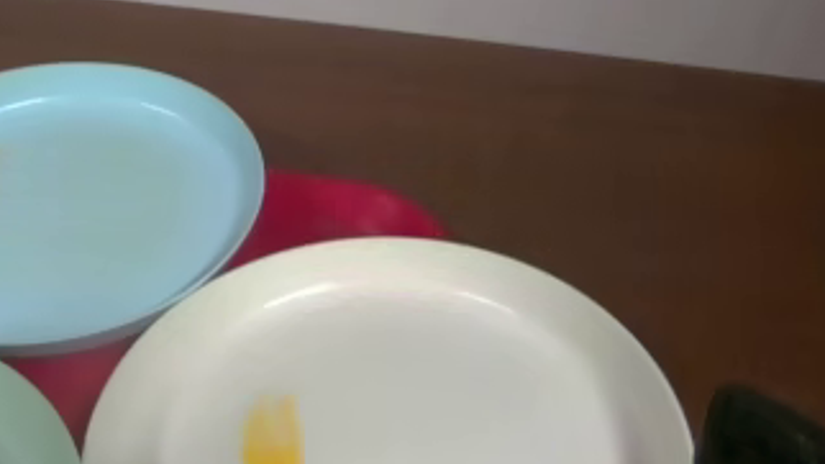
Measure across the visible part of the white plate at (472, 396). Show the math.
Physical size ≈ 18.5 cm
Opposite edges: (98, 408), (680, 408)
Size in pixels = 680 − 98 = 582 px
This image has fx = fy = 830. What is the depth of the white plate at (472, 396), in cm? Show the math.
Distance = focal length × physical size / size in pixels = 830 × 18.5 / 582 = 26.4 cm
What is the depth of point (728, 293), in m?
0.383
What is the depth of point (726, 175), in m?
0.476
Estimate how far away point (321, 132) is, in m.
0.488
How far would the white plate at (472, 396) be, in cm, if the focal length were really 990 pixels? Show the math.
Distance = focal length × physical size / size in pixels = 990 × 18.5 / 582 = 31.5 cm
